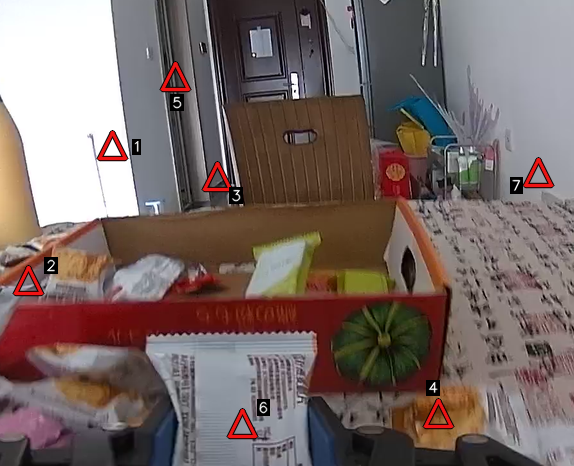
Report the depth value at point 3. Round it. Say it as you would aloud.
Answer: Four hundred sixty-nine centimetres
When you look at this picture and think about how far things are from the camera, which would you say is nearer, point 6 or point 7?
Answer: Point 6
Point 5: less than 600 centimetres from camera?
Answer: Yes
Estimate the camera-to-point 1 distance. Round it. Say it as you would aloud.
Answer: Two hundred eighty-one centimetres
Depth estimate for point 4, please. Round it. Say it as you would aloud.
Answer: Twenty-three centimetres
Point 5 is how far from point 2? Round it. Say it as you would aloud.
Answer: Three hundred ninety-four centimetres
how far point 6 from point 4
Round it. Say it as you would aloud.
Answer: Fifteen centimetres
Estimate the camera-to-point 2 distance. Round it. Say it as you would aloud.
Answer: Thirty-six centimetres
